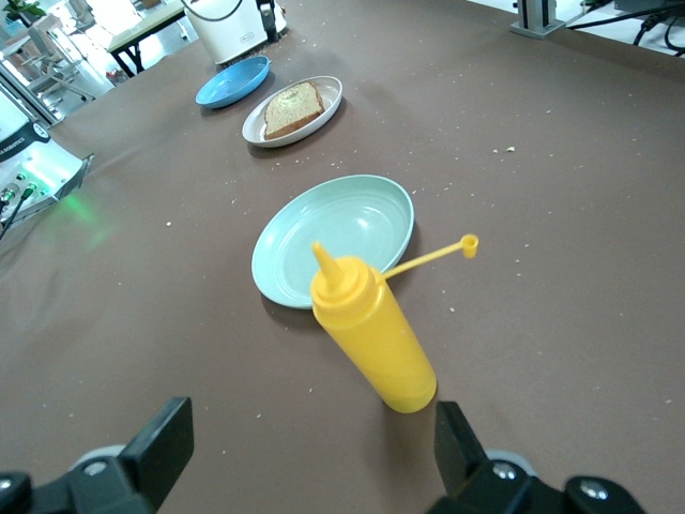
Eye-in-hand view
range to the surface at [661, 284] (centimetres): 32.0
the surface at [447, 374] camera range (centimetres): 34.0
the surface at [212, 429] distance from viewpoint (centimetres): 39.2
estimated depth of the surface at [510, 122] (centimetres): 52.0
depth at the surface at [592, 486] (centimetres): 9.5
the surface at [630, 472] distance to camera (centimetres): 25.4
depth reading for the surface at [310, 131] (centimetres): 68.3
real distance the surface at [212, 429] to the surface at [510, 122] (centimetres): 49.0
